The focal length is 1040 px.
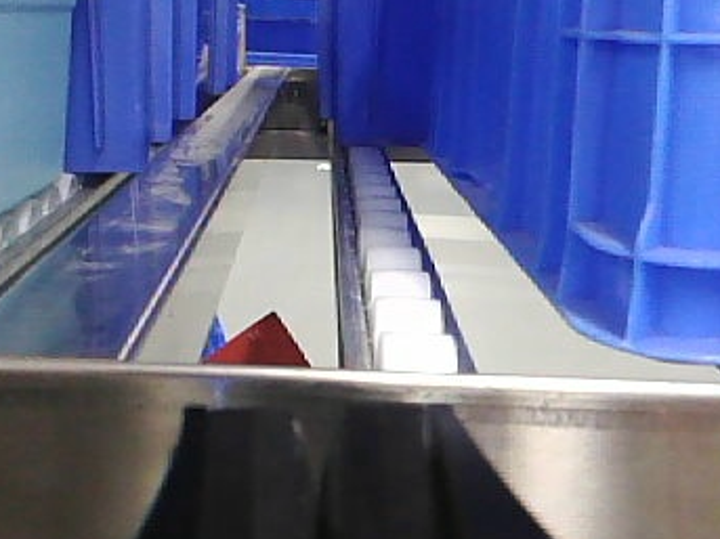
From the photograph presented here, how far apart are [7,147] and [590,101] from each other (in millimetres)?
255

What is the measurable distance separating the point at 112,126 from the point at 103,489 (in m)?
0.337

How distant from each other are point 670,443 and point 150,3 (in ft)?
1.274

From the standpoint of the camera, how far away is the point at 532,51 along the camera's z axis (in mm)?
385

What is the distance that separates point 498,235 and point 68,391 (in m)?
0.254

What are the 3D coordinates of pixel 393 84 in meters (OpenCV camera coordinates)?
(0.023, -0.124, 0.690)

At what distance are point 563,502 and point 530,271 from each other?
155mm

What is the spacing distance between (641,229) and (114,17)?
0.335m

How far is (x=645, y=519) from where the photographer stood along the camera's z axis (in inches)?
8.86

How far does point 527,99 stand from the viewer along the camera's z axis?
389mm

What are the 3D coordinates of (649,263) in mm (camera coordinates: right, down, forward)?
(74, -2, 273)

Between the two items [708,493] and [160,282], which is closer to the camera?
[708,493]

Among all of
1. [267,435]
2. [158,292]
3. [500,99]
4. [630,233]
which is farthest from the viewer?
[500,99]

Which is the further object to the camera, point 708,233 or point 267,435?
point 708,233

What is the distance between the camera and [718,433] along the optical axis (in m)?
0.225

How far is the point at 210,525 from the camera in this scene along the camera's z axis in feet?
0.290

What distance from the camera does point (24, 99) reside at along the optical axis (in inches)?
17.63

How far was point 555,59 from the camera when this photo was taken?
0.331 meters

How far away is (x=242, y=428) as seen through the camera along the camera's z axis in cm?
10.1

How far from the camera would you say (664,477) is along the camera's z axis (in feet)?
0.740

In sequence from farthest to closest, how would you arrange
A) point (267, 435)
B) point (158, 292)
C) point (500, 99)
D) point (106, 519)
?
point (500, 99), point (158, 292), point (106, 519), point (267, 435)

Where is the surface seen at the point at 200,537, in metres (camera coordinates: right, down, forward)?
(-0.013, 0.022, 0.087)
